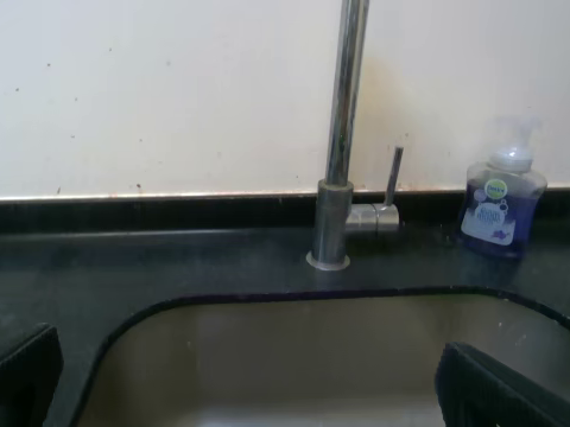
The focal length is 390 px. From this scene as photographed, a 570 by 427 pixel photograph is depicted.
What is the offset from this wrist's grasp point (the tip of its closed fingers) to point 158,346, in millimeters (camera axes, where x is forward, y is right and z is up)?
(271, -115, -95)

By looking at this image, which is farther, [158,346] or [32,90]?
[32,90]

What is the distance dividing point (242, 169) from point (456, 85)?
292 millimetres

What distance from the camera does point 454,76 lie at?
51.1 centimetres

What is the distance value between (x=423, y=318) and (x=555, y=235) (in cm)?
25.3

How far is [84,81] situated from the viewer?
16.97 inches

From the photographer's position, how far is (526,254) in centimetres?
49.9

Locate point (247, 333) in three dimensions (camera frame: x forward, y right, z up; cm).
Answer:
(40.2, -4.0, -12.6)

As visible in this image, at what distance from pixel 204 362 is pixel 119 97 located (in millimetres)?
318

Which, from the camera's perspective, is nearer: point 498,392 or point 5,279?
point 498,392

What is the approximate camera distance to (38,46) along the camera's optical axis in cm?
40.8

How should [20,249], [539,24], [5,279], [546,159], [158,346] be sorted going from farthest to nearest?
[546,159] → [539,24] → [20,249] → [5,279] → [158,346]

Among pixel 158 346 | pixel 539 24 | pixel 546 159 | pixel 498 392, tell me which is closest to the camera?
pixel 498 392

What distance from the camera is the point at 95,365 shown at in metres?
0.30

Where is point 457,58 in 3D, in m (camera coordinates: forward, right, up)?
(0.503, 0.212, 0.192)

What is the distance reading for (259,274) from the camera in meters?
0.43

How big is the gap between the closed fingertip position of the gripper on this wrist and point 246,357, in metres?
0.34

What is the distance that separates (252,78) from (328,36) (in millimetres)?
100

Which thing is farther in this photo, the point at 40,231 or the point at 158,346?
the point at 40,231

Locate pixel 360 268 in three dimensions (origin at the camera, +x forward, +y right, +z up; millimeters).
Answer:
(453, 84, -63)

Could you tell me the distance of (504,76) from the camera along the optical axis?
1.712 ft

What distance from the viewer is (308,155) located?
0.51 m

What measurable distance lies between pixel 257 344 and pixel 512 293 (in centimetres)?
27.0

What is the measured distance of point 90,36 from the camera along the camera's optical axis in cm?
41.4

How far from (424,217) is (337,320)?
23.1 cm

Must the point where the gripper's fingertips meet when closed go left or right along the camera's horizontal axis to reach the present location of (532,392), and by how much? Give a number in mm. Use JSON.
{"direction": "right", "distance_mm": 54}

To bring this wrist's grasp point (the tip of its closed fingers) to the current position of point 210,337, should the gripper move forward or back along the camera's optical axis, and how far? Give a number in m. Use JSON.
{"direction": "forward", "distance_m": 0.297}
